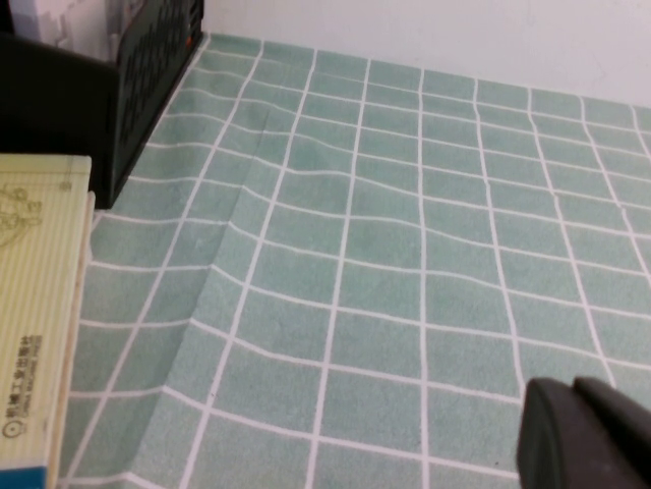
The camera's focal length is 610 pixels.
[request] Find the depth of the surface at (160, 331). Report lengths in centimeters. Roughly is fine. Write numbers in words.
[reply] Thirty centimetres
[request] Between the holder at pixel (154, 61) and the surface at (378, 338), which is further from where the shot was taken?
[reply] The holder at pixel (154, 61)
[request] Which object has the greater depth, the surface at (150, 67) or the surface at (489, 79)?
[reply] The surface at (489, 79)
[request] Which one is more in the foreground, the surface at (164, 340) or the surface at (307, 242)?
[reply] The surface at (164, 340)
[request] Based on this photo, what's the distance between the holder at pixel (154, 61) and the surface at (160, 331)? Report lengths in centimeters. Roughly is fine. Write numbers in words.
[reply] Nineteen centimetres
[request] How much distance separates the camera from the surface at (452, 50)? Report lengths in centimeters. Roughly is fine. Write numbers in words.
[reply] Fifty-five centimetres
